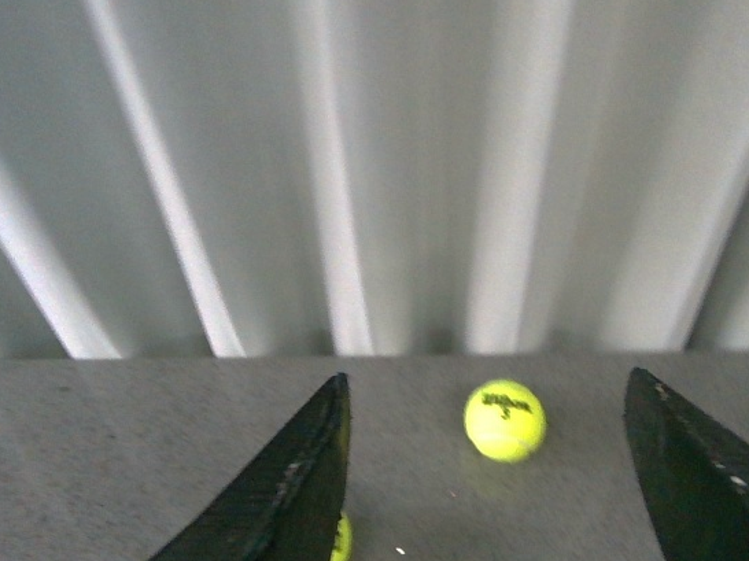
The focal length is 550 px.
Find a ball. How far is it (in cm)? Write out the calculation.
Position in the image: (505, 420)
Edges: (505, 379), (505, 462)
Size in pixels = 462 - 379 = 83 px
Physical size ~ 7.2 cm
Distance from the camera = focal length * physical size / size in pixels = 550 * 7.2 / 83 = 47.7 cm
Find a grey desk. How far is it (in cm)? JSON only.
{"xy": [128, 435], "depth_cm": 50.0}
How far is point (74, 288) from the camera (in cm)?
52.4
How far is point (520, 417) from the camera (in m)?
0.466
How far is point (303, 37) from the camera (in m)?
0.380
